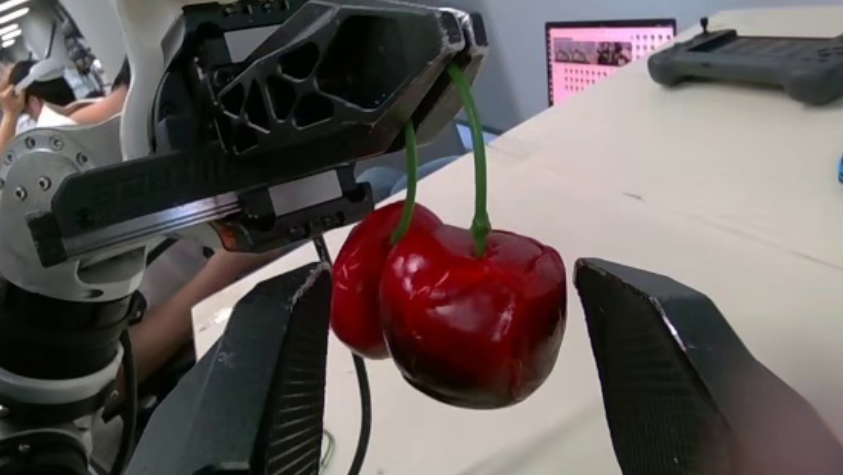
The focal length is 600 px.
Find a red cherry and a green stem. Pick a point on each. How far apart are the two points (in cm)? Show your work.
Red cherry: at (473, 324), depth ≈ 8.4 cm
Green stem: at (481, 227), depth ≈ 9.3 cm
Gap across the image ≈ 1.4 cm
Depth gap = 9.3 − 8.4 = 0.9 cm
Straight-line distance = √(gap across the image² + depth gap²) = √(1.4² + 0.9²) = 1.7 cm
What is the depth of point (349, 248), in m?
0.104
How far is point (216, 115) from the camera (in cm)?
12.9
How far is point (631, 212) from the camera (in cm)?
47.3
